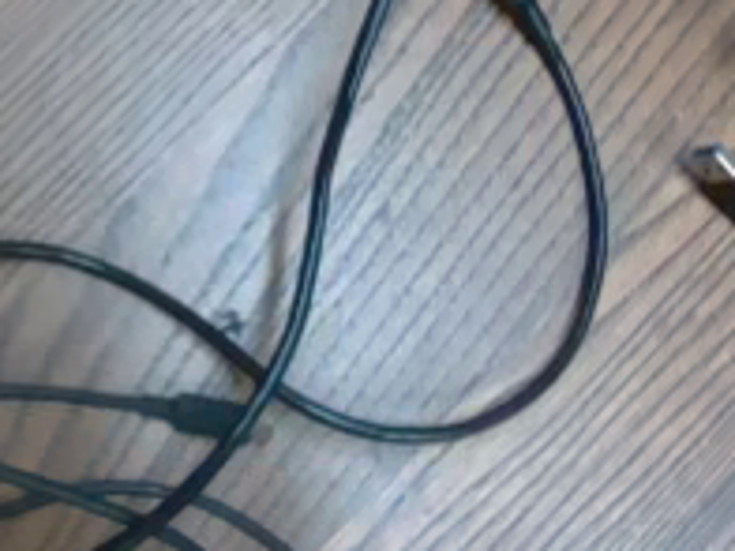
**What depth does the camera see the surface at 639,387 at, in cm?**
39.8 centimetres

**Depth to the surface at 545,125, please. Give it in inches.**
15.8 inches

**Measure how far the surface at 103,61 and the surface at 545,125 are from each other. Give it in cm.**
14.5 centimetres

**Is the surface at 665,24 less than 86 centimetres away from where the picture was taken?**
Yes

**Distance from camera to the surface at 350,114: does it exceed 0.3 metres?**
Yes

